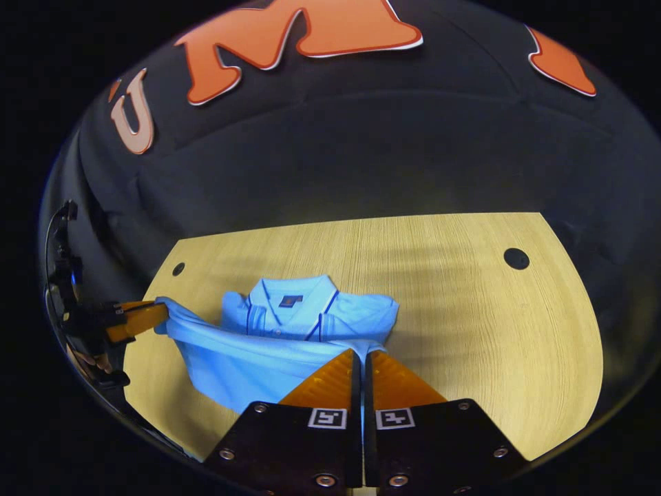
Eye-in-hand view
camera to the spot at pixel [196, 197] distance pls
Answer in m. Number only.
0.465
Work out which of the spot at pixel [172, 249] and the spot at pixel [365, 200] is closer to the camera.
spot at pixel [365, 200]
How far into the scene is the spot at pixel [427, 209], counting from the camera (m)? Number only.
0.425
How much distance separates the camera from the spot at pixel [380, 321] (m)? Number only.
0.298
